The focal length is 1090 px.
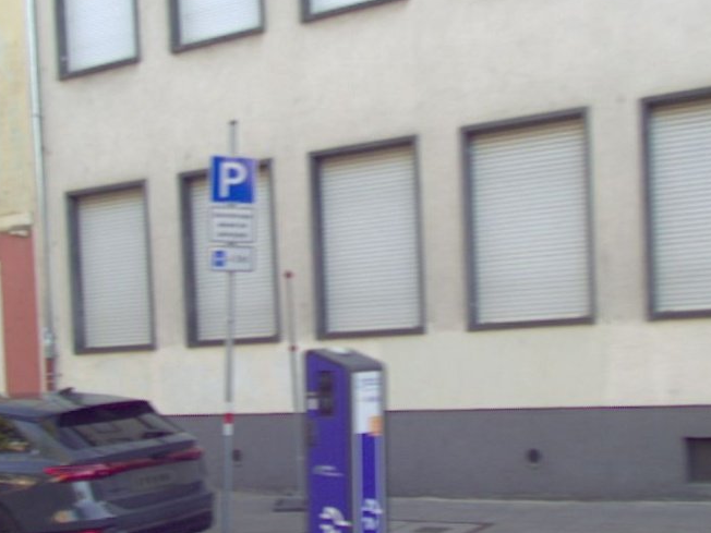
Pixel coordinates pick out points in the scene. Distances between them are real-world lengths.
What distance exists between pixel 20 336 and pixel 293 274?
4.29 metres

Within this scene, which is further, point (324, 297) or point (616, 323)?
point (324, 297)

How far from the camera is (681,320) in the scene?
10.3 meters

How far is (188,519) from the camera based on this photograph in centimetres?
881

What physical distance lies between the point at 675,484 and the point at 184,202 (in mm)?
6454

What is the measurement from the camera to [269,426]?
40.7 ft

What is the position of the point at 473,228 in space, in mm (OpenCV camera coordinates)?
(1202, -364, 11418)

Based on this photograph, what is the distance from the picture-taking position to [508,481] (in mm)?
11047

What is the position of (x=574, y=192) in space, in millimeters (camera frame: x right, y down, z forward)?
(2141, -694, 11088)

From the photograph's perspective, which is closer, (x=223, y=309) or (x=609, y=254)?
(x=609, y=254)

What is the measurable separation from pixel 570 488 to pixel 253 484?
12.3ft

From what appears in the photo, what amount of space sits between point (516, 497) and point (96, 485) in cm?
482

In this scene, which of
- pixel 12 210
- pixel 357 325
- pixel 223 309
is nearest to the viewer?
pixel 357 325

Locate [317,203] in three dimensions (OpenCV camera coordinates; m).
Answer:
(-0.43, -0.67, 12.30)

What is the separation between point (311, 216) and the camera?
12242 mm

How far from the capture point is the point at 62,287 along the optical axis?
1398 centimetres

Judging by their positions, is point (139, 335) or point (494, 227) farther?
point (139, 335)

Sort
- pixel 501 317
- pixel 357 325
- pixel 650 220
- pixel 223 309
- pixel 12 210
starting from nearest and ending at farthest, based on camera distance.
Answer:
pixel 650 220 < pixel 501 317 < pixel 357 325 < pixel 223 309 < pixel 12 210

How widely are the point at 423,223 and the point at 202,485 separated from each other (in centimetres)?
397

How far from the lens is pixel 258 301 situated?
12.8m

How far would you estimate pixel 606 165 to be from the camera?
1080 cm

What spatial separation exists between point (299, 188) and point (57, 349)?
4.04 m

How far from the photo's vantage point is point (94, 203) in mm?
13920
